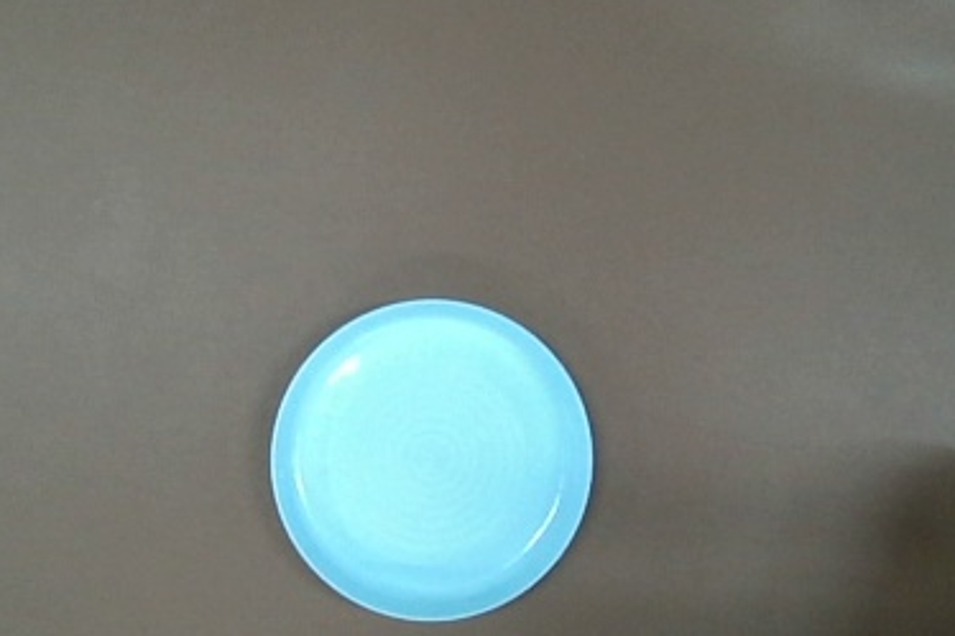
Can the hand, opened 10 centimetres, get around the blue plate located at 432,450? Answer yes or no.
No.

How far is the blue plate located at 432,450 from me, looking through this camera? Roughly is fine. Write numbers in words.
Fifty-nine centimetres.

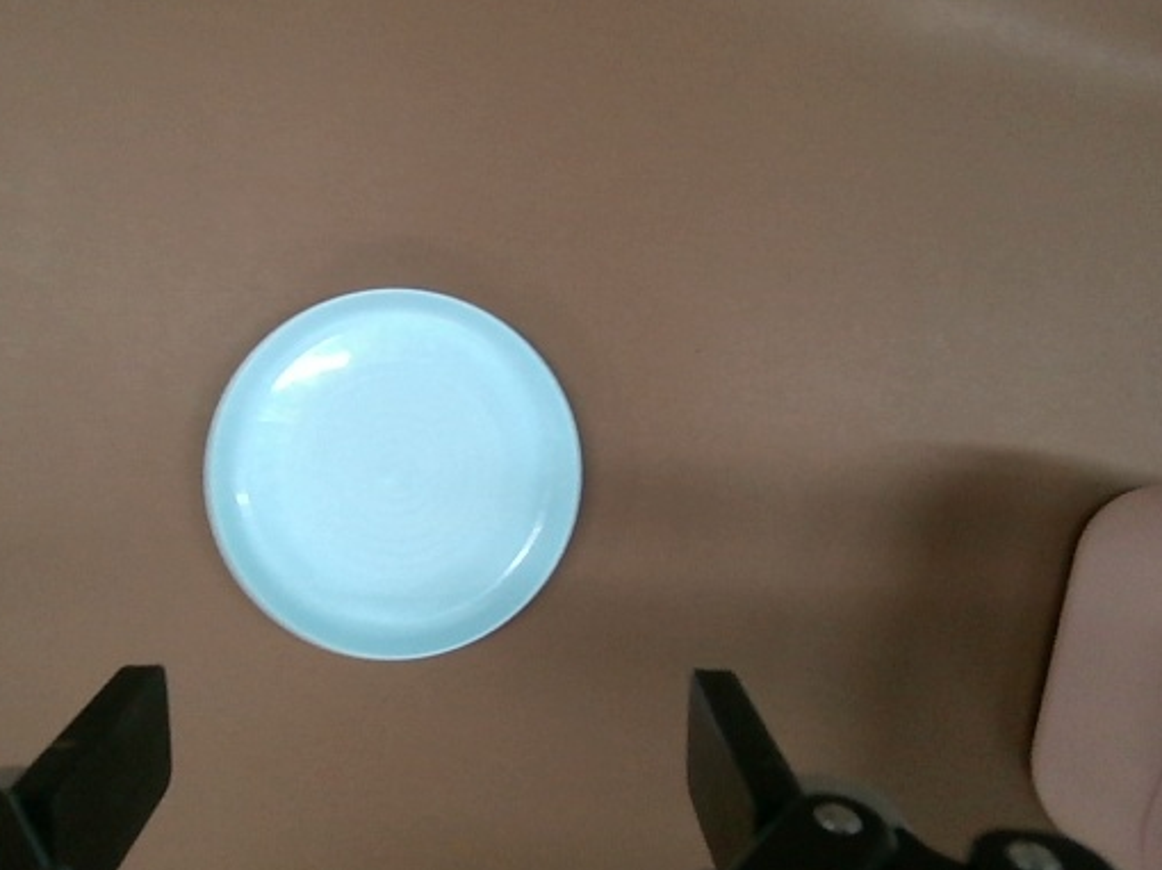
How far is the blue plate located at 393,472 from me, looking through this camera? Roughly is fine. Write numbers in words.
Forty-six centimetres.

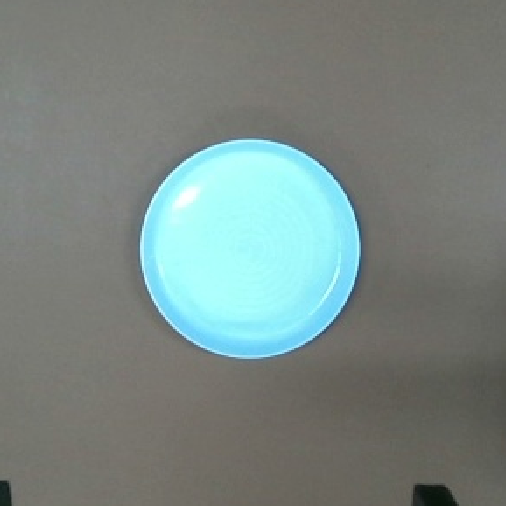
How far is the blue plate located at 251,245 from me, looking through this camera? Roughly is fine. Write numbers in words.
Fifty-nine centimetres.

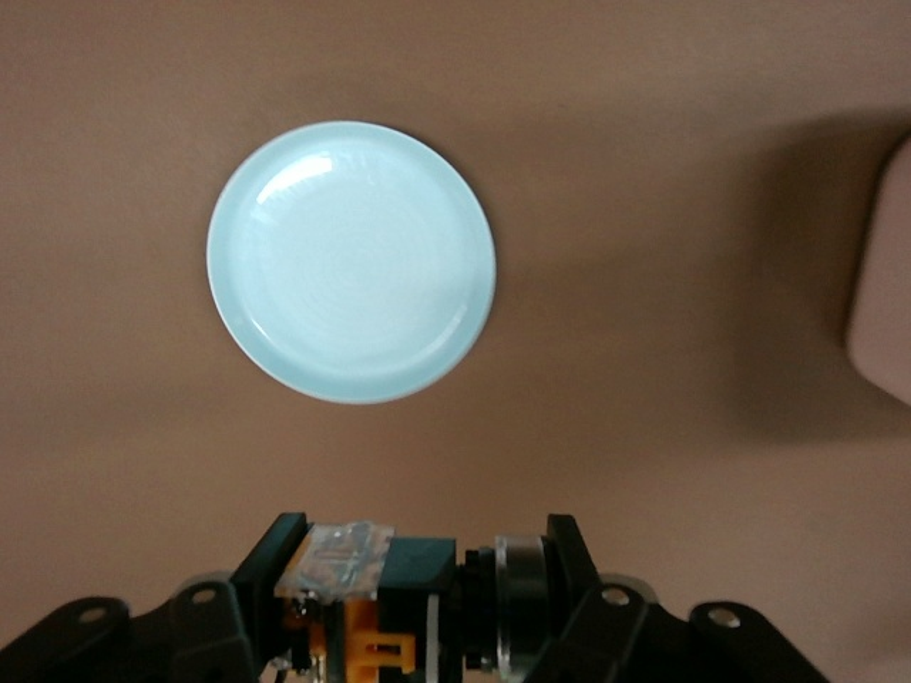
How far is the blue plate located at 352,263 from me, looking through this camera? Roughly is fine. Write numbers in words.
Thirty-seven centimetres.

